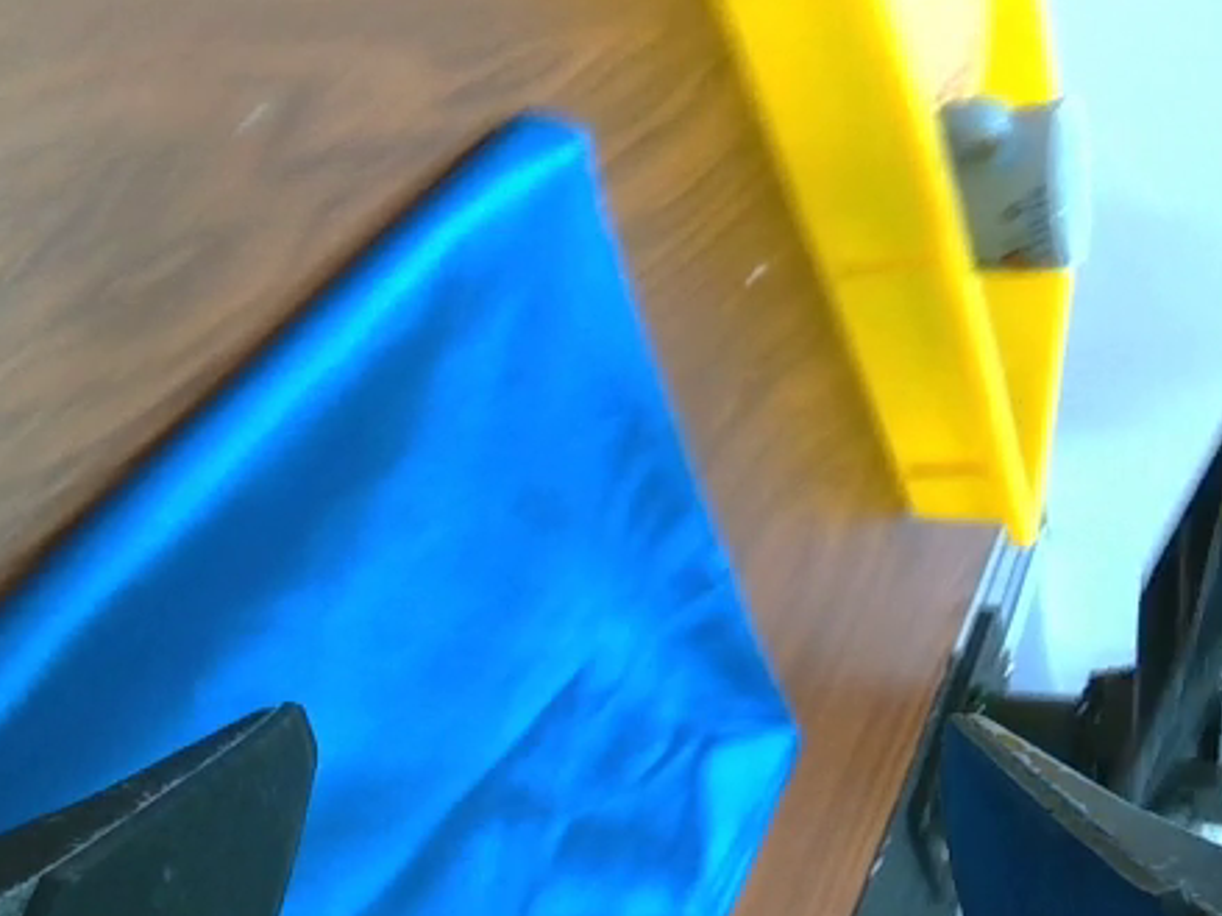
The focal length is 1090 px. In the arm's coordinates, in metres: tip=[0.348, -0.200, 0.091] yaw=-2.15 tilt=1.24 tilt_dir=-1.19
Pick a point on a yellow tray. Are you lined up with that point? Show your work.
Yellow tray: pixel (864, 9)
Spot straight below the gripper: (220, 702)
Offset right in the image ~ 0.192 m
Offset up in the image ~ 0.204 m
Image right, in the arm's axes = (cos(yaw), sin(yaw)) = (cos(-2.15), sin(-2.15)) = (-0.547, -0.837)
Image up, in the arm's axes = (-sin(yaw), cos(yaw)) = (0.837, -0.547)
Move = offset right * image right + offset up * image up = 0.192 * (-0.547, -0.837) + 0.204 * (0.837, -0.547) = (0.066, -0.272) m
Goal = tip + move = (0.348, -0.200) + (0.066, -0.272) = (0.414, -0.472) m
Length of the move = sqrt(0.066**2 + (-0.272)**2) = 0.280 m
Lined up (within 0.02 m)? 0.280 >= 0.02, so no
